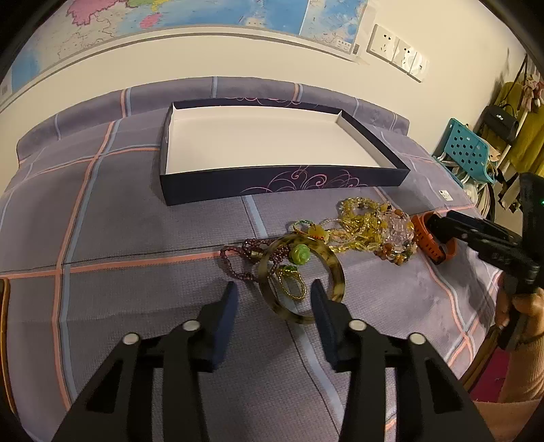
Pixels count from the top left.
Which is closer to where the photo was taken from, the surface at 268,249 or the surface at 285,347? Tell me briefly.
The surface at 285,347 sits closer.
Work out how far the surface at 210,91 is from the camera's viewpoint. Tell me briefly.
Roughly 0.302 metres from the viewpoint.
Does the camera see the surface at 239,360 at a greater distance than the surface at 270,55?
No
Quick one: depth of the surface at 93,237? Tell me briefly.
Its depth is about 0.122 metres.
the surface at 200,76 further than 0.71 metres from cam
No
